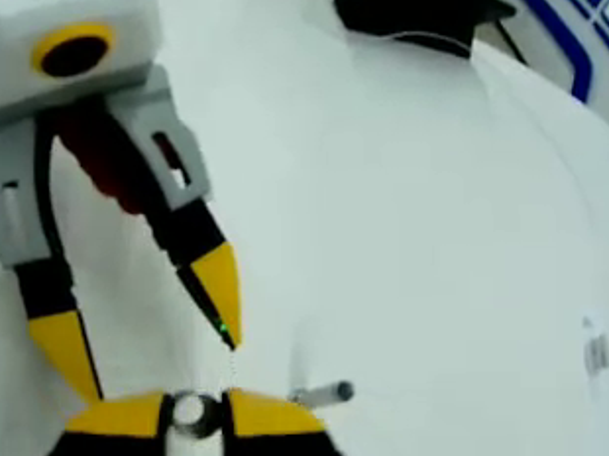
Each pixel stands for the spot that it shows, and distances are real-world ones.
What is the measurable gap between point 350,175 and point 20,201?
10.28 inches

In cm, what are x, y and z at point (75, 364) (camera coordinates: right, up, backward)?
(-8.8, -5.7, -14.1)

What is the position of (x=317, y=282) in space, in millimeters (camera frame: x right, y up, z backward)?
(9, -37, -284)

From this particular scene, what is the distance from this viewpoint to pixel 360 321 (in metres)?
0.283

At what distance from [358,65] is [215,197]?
252mm

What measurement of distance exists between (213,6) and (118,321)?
35.5 centimetres

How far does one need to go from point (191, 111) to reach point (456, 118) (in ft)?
1.019

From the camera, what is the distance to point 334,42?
0.446 metres

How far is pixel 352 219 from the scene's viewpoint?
322 millimetres

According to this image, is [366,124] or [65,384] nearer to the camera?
[65,384]

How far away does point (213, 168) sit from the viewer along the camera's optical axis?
0.297m

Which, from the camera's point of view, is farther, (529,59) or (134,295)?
(529,59)

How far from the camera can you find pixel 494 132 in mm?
480

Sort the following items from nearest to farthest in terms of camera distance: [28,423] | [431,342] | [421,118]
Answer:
[28,423]
[431,342]
[421,118]

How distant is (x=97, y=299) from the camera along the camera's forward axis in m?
0.220

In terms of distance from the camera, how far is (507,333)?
1.088 ft

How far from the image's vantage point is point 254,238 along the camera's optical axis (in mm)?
282

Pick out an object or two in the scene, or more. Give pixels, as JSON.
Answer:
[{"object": "spring", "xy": [191, 411]}]
